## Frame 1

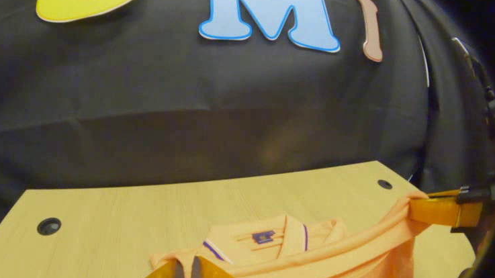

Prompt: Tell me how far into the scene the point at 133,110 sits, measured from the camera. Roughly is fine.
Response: The range from the camera to the point at 133,110 is 41 centimeters.

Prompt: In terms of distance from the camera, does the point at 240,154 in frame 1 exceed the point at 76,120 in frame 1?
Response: Yes.

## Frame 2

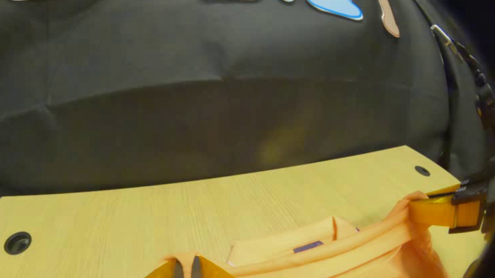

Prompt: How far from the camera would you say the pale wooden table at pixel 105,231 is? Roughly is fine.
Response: The distance from the camera to the pale wooden table at pixel 105,231 comes out to 22 centimeters.

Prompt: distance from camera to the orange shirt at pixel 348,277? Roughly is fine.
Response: The orange shirt at pixel 348,277 sits 18 centimeters from the camera.

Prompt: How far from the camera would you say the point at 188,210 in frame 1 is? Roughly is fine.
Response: Judging by eye, the point at 188,210 in frame 1 is 40 centimeters from the camera.

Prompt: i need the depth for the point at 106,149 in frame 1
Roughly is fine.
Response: Measured from the camera, the point at 106,149 in frame 1 is 41 centimeters away.

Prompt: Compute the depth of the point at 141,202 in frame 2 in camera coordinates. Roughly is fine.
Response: The scene depth at the point at 141,202 in frame 2 is 30 centimeters.

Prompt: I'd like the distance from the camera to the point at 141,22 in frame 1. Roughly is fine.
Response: From the lens, the point at 141,22 in frame 1 is about 36 centimeters away.

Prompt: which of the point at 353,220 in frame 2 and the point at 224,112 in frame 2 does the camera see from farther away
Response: Depth comparison of the point at 353,220 in frame 2 and the point at 224,112 in frame 2: the farther is the point at 224,112 in frame 2.

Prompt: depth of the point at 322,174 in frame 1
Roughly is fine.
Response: The point at 322,174 in frame 1 has a depth from the camera of 60 centimeters.

